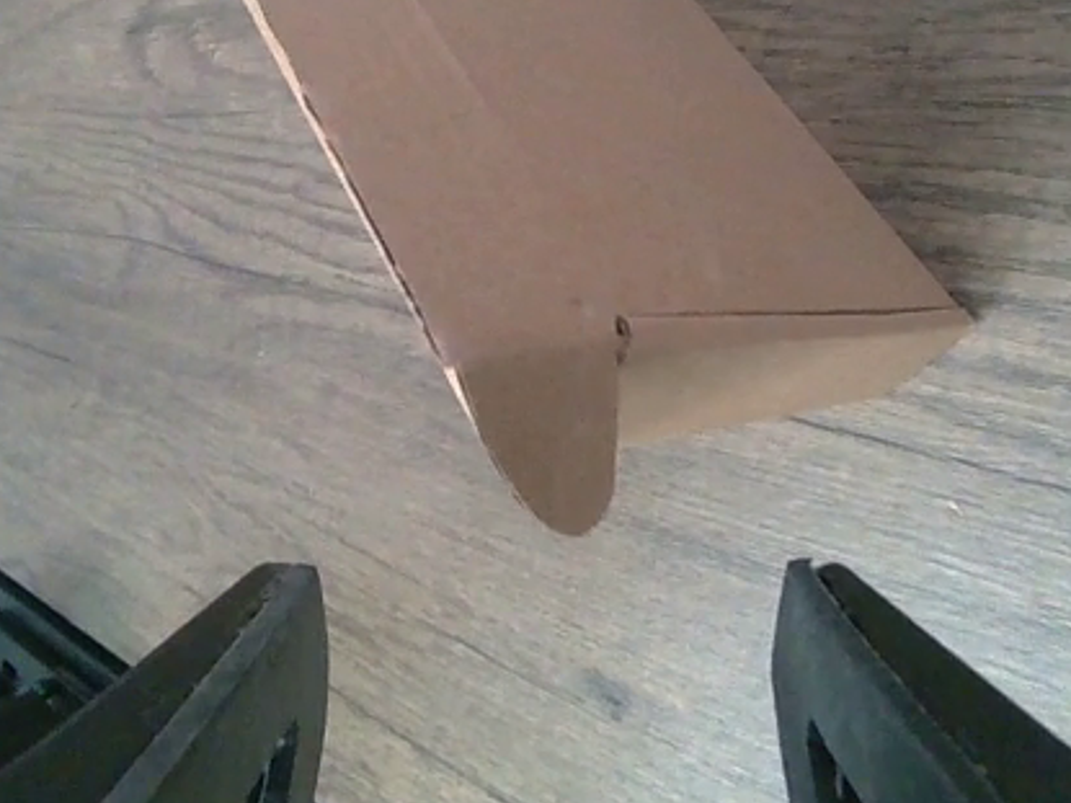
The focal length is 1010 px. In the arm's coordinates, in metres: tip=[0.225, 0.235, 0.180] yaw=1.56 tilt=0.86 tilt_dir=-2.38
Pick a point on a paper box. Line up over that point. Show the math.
Paper box: pixel (623, 241)
Spot straight below the gripper: (1026, 496)
Error right in the image ~ -0.026 m
Error up in the image ~ 0.046 m
Image right, in the arm's axes = (cos(yaw), sin(yaw)) = (cos(1.56), sin(1.56)) = (0.011, 1.000)
Image up, in the arm's axes = (-sin(yaw), cos(yaw)) = (-1.000, 0.011)
Move = error right * image right + error up * image up = -0.026 * (0.011, 1.000) + 0.046 * (-1.000, 0.011) = (-0.046, -0.025) m
Goal = tip + move = (0.225, 0.235) + (-0.046, -0.025) = (0.179, 0.210) m
Length of the move = sqrt((-0.046)**2 + (-0.025)**2) = 0.052 m
Lined up before the move (within 0.02 m)? 0.052 >= 0.02, so no
